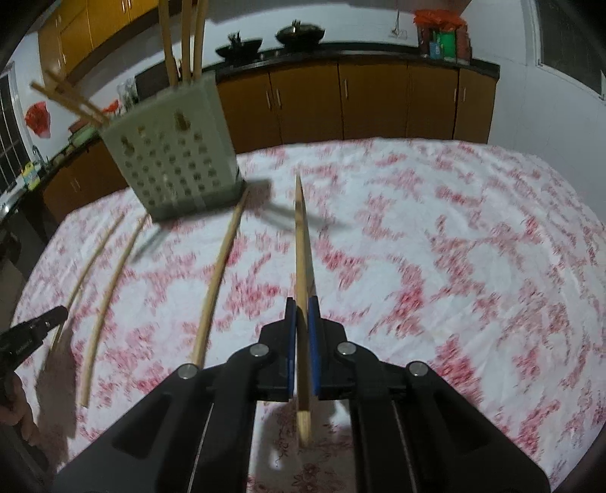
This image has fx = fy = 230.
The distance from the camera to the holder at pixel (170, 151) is 18.8 cm.
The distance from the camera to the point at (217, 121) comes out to 18.6 cm.
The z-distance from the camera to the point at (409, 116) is 115.2 cm.
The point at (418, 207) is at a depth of 21.1 cm.
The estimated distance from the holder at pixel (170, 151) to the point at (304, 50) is 142.0 cm.
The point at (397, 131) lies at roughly 123.8 cm from the camera.
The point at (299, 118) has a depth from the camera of 119.0 cm.
